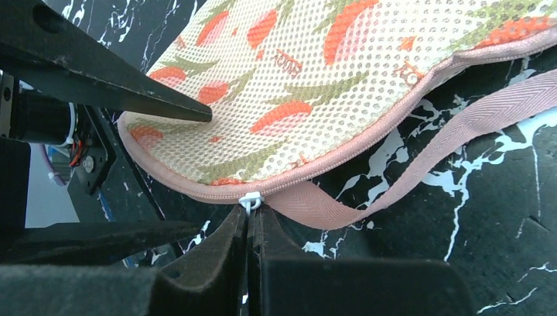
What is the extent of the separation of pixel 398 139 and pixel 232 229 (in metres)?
0.119

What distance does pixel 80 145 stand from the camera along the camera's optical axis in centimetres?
39.6

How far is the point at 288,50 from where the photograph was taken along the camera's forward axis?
164 millimetres

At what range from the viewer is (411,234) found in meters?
0.179

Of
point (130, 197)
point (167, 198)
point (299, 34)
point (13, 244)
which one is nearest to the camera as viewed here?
point (13, 244)

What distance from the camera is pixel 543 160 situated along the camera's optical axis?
149 mm

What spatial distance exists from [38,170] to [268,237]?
53.4 cm

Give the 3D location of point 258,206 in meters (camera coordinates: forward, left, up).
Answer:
(0.133, 0.008, -0.019)

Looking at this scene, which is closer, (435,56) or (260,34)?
(435,56)

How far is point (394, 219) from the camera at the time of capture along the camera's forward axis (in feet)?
0.605

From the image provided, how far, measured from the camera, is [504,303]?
0.153 meters

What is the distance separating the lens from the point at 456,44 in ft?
0.419

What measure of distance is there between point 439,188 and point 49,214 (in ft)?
1.651

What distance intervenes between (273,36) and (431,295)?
161 mm

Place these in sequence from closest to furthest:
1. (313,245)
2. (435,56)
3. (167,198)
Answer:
1. (435,56)
2. (313,245)
3. (167,198)

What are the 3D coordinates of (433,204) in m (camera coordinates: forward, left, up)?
(0.174, -0.080, -0.024)

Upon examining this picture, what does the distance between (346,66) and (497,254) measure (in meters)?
0.112

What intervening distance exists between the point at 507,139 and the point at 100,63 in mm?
174

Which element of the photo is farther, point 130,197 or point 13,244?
point 130,197

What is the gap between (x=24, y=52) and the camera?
93mm

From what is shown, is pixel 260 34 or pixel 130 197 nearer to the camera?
pixel 260 34

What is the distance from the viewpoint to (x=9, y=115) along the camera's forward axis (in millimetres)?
141

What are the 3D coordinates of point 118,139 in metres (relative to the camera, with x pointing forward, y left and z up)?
(0.360, 0.174, 0.020)
